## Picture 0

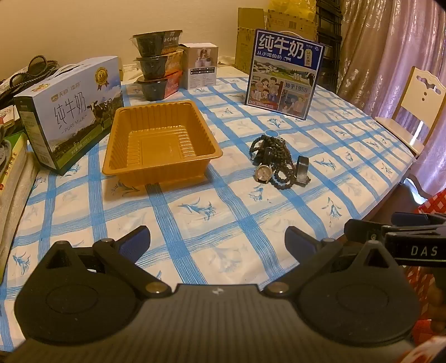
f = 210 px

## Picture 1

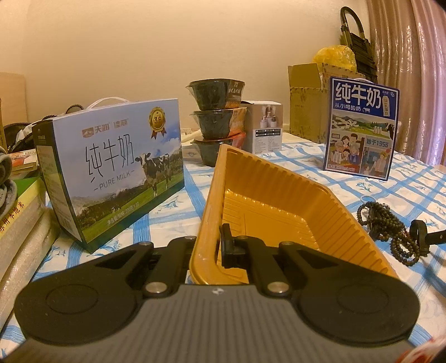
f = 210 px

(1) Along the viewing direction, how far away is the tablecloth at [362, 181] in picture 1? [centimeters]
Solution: 48.0 centimetres
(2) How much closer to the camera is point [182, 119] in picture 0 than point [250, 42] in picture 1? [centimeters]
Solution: 60.1 centimetres
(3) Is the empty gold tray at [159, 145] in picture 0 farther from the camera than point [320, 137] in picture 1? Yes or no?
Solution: No
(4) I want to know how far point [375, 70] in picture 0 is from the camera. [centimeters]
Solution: 127.8 centimetres
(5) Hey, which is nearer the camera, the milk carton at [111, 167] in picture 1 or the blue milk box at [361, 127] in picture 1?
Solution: The milk carton
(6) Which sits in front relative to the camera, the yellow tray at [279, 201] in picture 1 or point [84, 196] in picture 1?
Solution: Point [84, 196] in picture 1
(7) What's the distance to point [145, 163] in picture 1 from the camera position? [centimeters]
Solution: 35.5 centimetres
